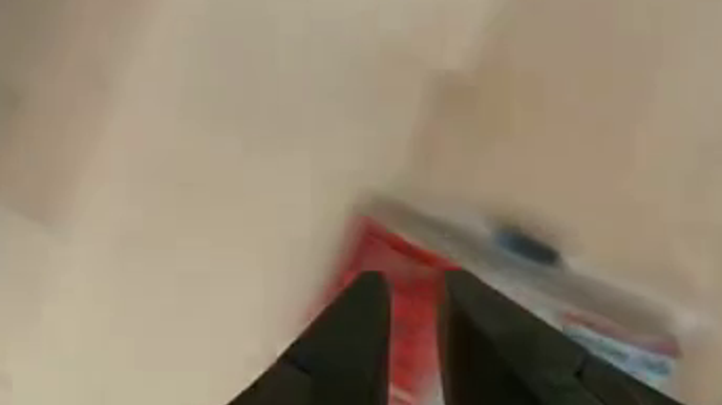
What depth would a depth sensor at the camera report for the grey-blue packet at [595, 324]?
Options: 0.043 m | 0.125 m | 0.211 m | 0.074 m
0.211 m
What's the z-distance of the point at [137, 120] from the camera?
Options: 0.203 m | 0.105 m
0.203 m
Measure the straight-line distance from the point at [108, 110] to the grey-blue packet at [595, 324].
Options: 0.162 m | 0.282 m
0.162 m
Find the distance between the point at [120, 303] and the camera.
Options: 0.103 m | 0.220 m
0.220 m
